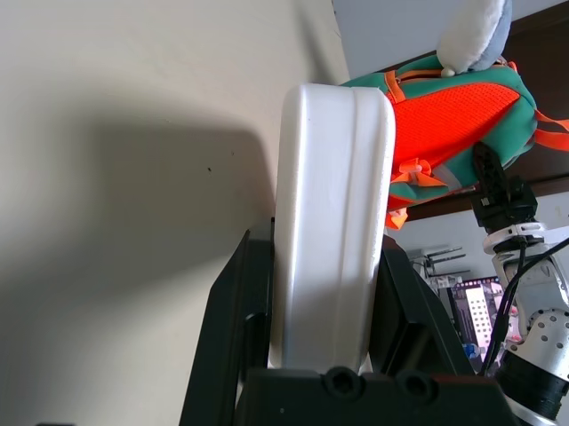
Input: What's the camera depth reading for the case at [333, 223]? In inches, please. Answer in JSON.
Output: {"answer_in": 3.7}
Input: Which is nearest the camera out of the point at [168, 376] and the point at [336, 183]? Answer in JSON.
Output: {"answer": "point at [336, 183]"}
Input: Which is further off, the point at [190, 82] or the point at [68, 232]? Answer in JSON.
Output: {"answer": "point at [190, 82]"}
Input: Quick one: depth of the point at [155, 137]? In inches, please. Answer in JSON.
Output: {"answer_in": 7.2}
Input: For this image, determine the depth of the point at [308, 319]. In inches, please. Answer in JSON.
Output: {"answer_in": 3.9}
